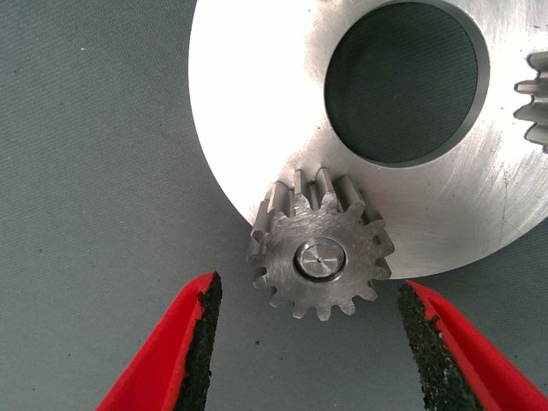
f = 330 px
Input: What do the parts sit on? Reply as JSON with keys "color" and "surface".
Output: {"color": "dark grey", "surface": "flat, finely textured"}
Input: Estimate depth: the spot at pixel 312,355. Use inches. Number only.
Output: 5.9
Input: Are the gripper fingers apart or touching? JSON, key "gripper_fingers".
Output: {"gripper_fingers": "apart"}
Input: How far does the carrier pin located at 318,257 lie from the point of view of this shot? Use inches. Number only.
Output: 3.8
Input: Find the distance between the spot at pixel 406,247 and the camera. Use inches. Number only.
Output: 4.7
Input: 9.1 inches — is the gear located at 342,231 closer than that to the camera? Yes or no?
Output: Yes
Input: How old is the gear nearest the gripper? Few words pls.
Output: Can't tell from a photo.
